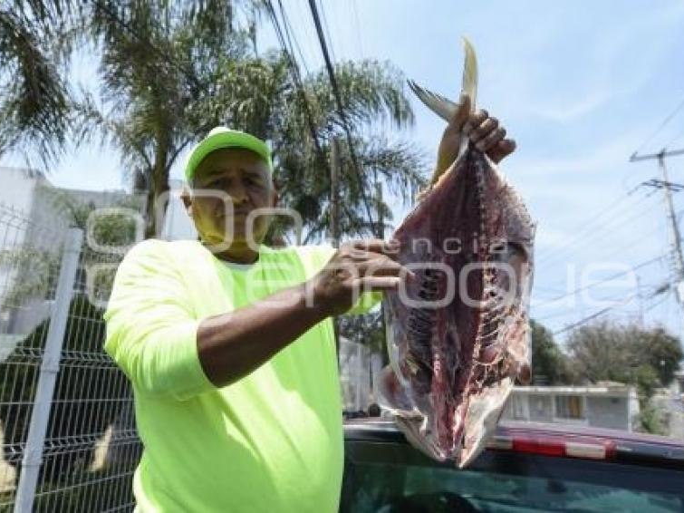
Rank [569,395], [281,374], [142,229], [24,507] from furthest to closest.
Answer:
1. [569,395]
2. [142,229]
3. [24,507]
4. [281,374]

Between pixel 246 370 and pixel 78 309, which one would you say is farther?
pixel 78 309

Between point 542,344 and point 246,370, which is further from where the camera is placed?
point 542,344

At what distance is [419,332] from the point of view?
1932mm

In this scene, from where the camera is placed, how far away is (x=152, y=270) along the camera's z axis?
1.78 meters

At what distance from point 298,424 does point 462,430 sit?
42 centimetres

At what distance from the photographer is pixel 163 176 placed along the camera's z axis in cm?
1083

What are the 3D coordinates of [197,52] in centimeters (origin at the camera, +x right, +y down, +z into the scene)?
(-231, -326, 1081)

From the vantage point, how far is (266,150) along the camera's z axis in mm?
2326

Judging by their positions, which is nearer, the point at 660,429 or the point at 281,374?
the point at 281,374

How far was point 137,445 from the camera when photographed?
201 inches

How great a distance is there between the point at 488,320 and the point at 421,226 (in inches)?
13.3

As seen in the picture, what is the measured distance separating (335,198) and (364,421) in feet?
32.9

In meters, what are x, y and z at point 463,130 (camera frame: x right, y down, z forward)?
(0.37, -0.38, 2.04)

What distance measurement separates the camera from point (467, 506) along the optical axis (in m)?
2.39

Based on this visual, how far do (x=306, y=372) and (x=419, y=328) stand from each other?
35cm

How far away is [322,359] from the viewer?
195 cm

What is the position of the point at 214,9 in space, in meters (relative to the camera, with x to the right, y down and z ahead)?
(-1.57, -3.03, 8.34)

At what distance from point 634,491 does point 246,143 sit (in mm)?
1646

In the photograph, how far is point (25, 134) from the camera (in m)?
8.29

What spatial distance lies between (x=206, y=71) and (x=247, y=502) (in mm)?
10579

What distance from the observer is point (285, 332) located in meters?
1.39

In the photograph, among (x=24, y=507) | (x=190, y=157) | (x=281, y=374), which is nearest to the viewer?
(x=281, y=374)
